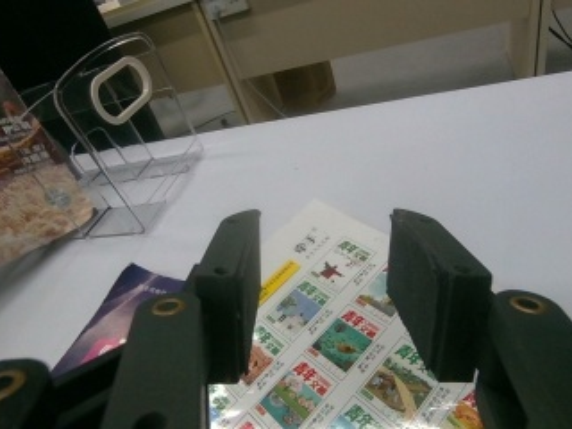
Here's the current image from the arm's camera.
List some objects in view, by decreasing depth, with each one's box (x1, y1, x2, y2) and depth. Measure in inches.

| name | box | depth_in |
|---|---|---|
| purple magazine | [52, 265, 184, 377] | 10.5 |
| colorful magazine | [209, 202, 483, 429] | 7.5 |

